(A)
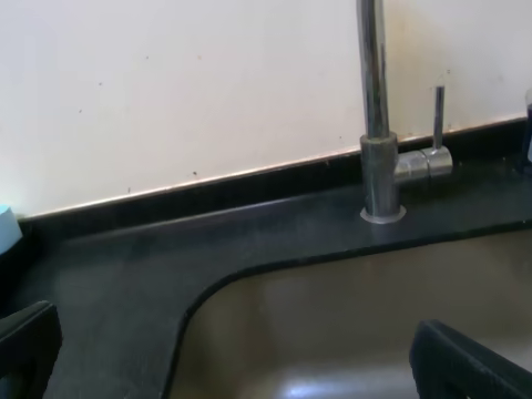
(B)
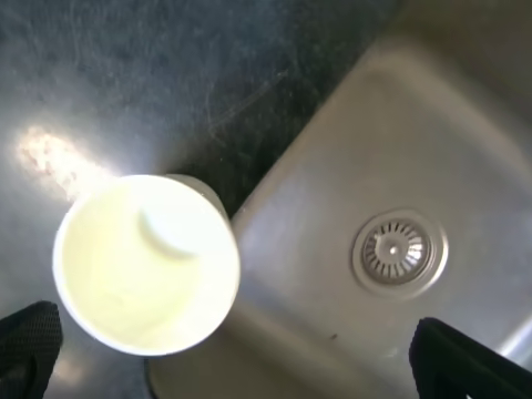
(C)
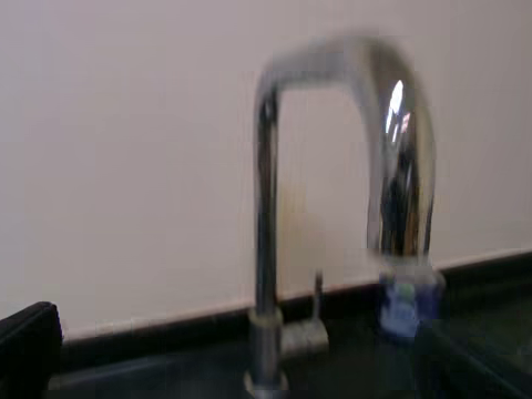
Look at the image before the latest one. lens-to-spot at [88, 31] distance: 0.204 m
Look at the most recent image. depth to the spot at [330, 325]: 0.520 m
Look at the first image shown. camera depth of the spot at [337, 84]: 0.479 m
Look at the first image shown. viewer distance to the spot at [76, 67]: 0.453 m
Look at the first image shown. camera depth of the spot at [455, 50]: 0.477 m
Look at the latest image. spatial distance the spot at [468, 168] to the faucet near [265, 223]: 0.381 m
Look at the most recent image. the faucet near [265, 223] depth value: 0.381 m
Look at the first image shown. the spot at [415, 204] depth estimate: 0.454 m
